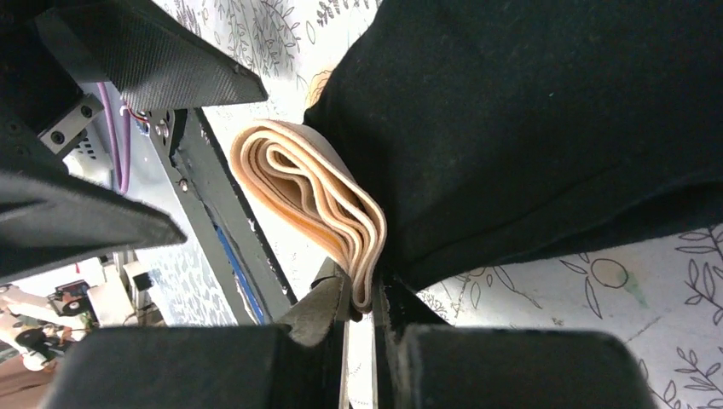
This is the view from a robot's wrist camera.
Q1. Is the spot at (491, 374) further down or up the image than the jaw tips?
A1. The spot at (491, 374) is further down in the image.

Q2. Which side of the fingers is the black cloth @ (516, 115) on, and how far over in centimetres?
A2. I'd say 3.7 centimetres right.

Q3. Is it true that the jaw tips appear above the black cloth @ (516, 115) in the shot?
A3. No.

